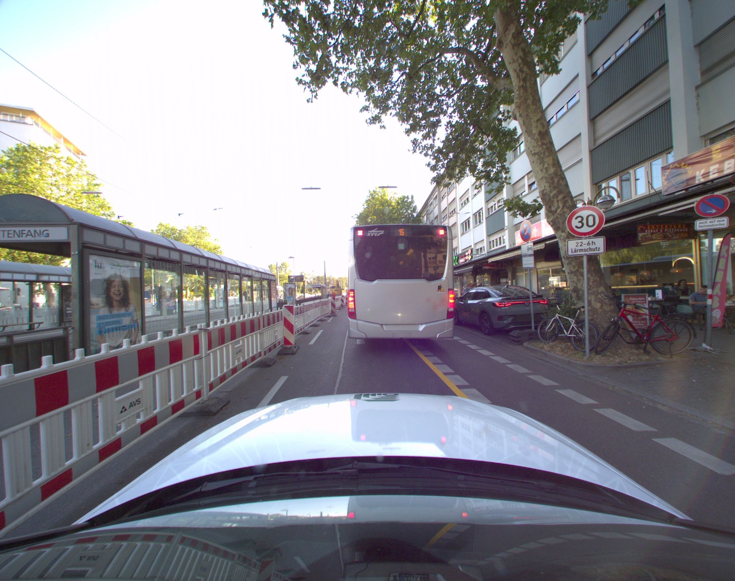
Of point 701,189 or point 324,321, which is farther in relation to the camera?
point 324,321

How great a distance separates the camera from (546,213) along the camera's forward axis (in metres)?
6.22

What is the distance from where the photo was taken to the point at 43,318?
13569mm

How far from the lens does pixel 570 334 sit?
20.0 ft

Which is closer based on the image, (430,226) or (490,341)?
(430,226)

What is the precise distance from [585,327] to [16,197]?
10756mm

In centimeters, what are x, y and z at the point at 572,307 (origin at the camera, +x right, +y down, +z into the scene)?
(453, 42, 624)

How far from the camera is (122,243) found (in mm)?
5416

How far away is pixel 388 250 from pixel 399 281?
77cm

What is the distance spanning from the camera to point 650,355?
5283mm

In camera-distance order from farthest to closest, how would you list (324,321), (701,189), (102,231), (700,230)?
1. (324,321)
2. (700,230)
3. (701,189)
4. (102,231)

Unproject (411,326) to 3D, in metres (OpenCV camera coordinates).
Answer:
(0.90, 0.86, 6.34)

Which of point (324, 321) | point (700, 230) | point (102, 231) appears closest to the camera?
point (102, 231)

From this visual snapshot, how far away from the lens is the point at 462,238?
96.2 feet

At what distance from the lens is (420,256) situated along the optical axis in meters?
6.40

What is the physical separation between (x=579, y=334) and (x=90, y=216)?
9.72 metres

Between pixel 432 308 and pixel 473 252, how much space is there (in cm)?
2199

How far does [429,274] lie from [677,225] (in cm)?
851

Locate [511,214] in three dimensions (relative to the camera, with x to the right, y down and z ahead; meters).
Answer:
(3.66, -1.92, 7.23)

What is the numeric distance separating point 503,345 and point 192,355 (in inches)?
281

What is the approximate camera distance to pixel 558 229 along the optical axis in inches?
238

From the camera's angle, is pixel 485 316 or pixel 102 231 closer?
pixel 102 231

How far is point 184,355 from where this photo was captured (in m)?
3.27
